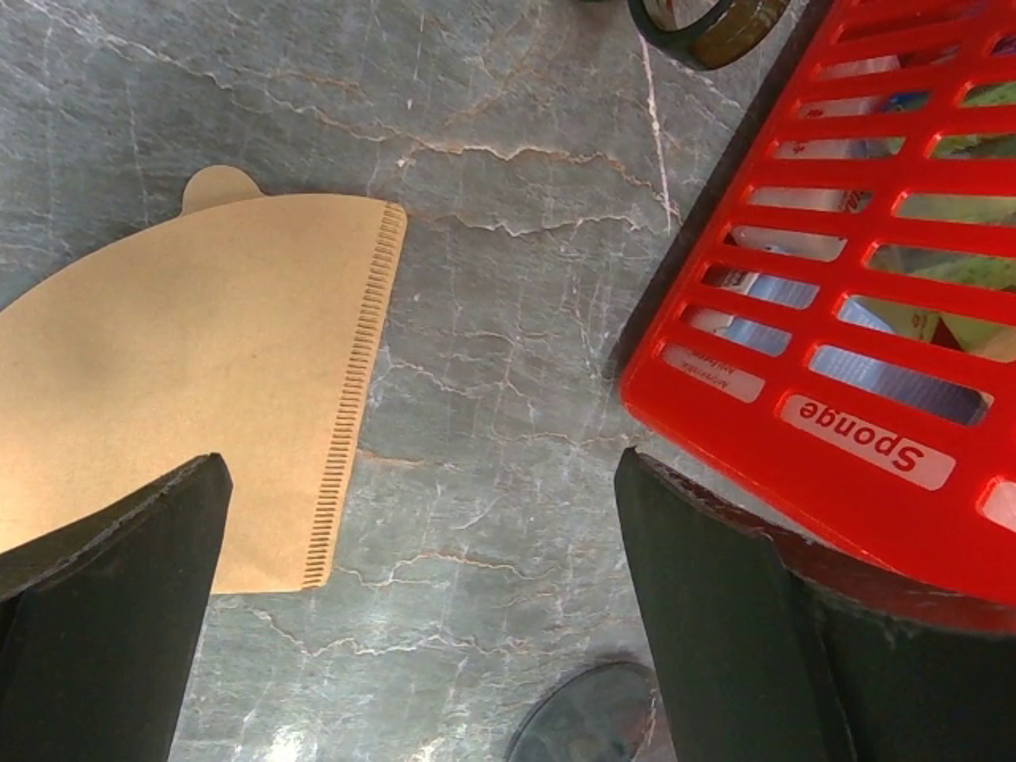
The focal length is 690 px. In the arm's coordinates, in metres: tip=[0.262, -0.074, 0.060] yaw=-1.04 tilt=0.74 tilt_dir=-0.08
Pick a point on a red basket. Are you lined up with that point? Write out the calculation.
Red basket: pixel (926, 88)
Spot straight below the gripper: (337, 401)
Offset right in the picture ≈ 0.144 m
Offset up in the picture ≈ 0.084 m
Picture right, in the arm's axes = (cos(yaw), sin(yaw)) = (cos(-1.04), sin(-1.04)) = (0.506, -0.862)
Picture up, in the arm's axes = (-sin(yaw), cos(yaw)) = (0.862, 0.506)
Move = offset right * picture right + offset up * picture up = 0.144 * (0.506, -0.862) + 0.084 * (0.862, 0.506) = (0.145, -0.082) m
Goal = tip + move = (0.262, -0.074) + (0.145, -0.082) = (0.407, -0.156) m
Distance to move = sqrt(0.145^2 + (-0.082)^2) = 0.167 m
Lined up (within 0.02 m)? 0.167 >= 0.02, so no
